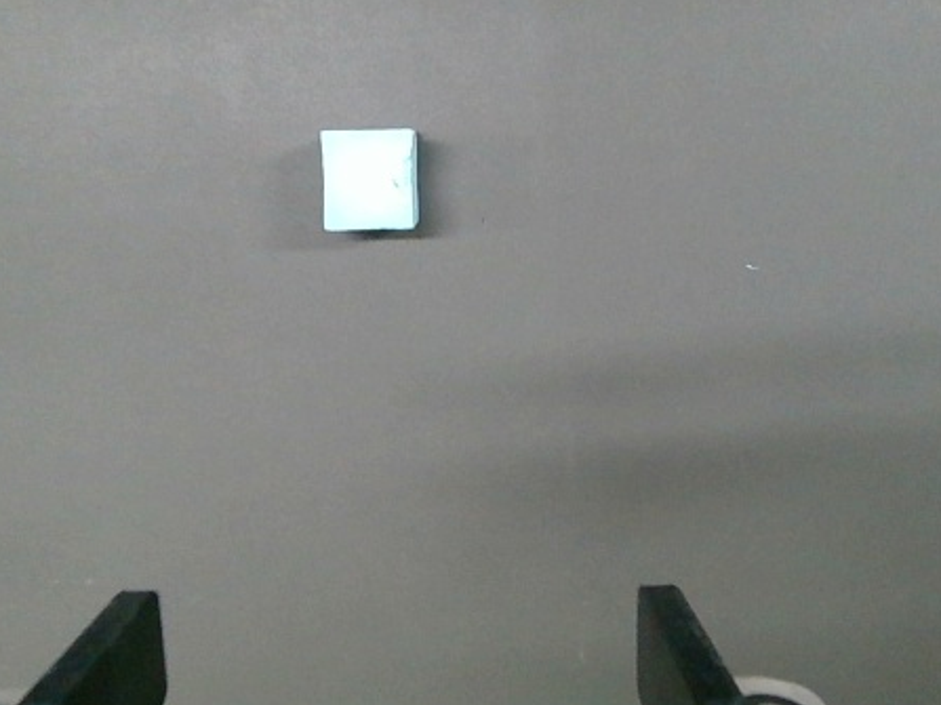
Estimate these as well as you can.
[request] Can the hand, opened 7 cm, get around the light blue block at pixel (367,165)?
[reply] Yes
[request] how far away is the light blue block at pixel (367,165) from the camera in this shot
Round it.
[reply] Approximately 51 cm
